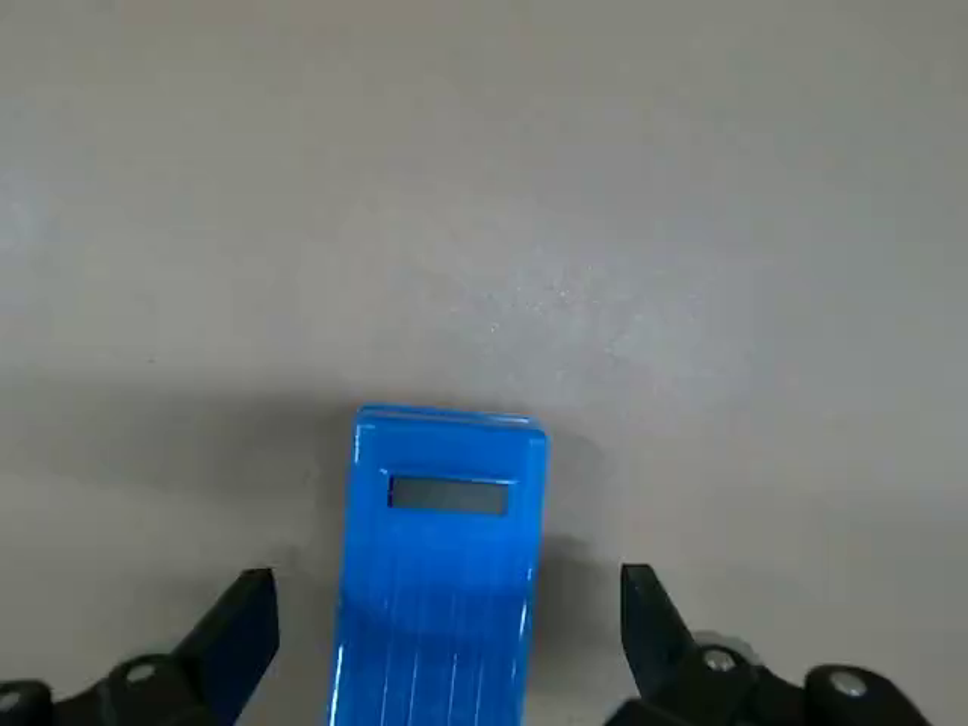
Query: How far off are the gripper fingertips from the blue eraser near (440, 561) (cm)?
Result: Distance is 0.6 centimeters.
